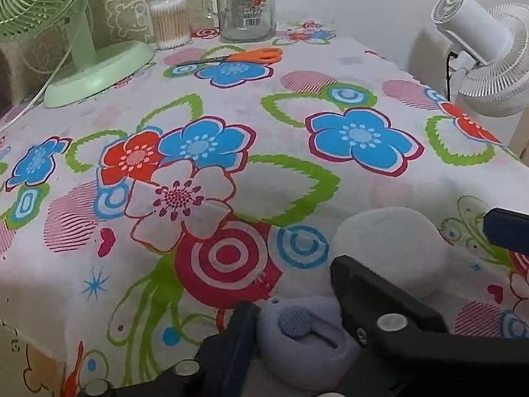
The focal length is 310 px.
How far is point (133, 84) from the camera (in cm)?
28.6
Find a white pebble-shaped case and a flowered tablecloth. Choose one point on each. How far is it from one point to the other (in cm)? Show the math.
White pebble-shaped case: pixel (386, 249), depth ≈ 12.9 cm
Flowered tablecloth: pixel (356, 139), depth ≈ 20.8 cm
Offset in the image plane ≈ 7.0 cm
Depth offset = 20.8 − 12.9 = 7.9 cm
Straight-line distance = √(offset in the image plane² + depth offset²) = √(7.0² + 7.9²) = 10.6 cm
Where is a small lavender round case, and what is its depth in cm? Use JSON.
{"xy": [305, 345], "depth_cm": 10.6}
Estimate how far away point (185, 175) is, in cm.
18.1
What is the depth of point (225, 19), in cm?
33.1
